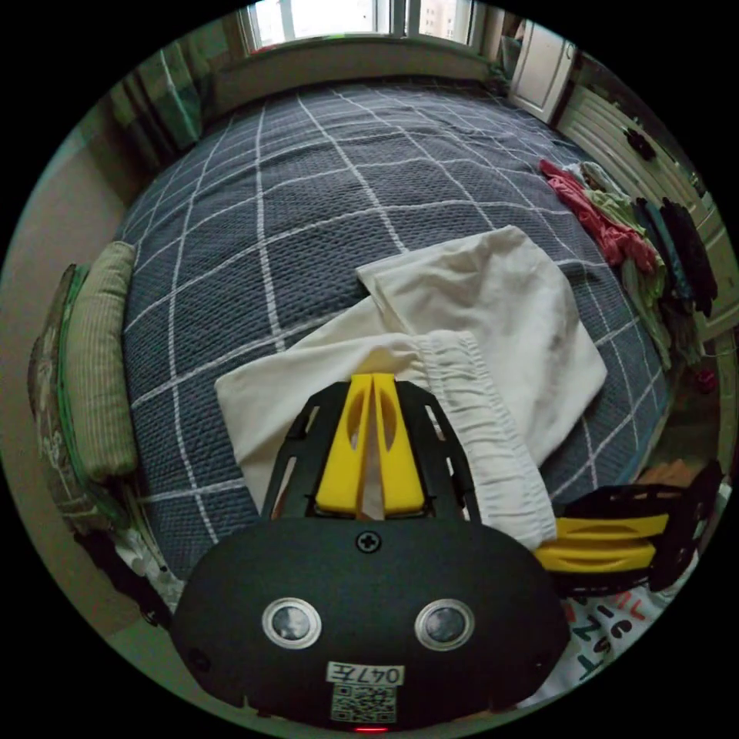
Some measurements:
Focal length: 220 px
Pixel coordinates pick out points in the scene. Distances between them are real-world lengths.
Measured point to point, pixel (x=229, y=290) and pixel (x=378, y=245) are 22.5 centimetres apart.
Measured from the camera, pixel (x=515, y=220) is 30.2 centimetres away.
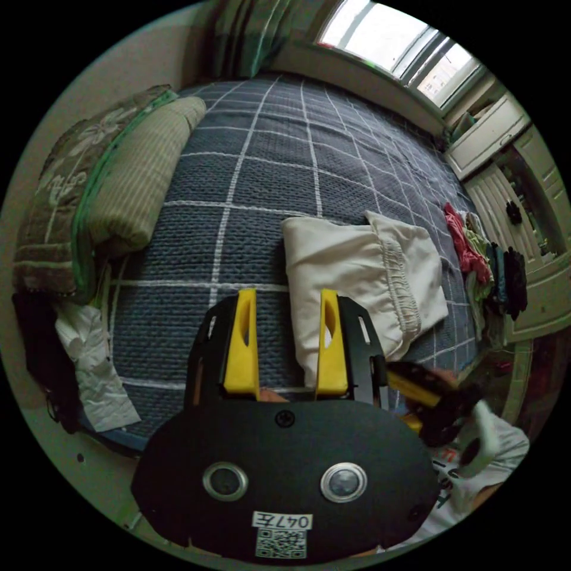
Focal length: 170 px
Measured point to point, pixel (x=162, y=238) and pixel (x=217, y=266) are 12.3 centimetres apart.
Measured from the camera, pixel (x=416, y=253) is 38.1 centimetres away.
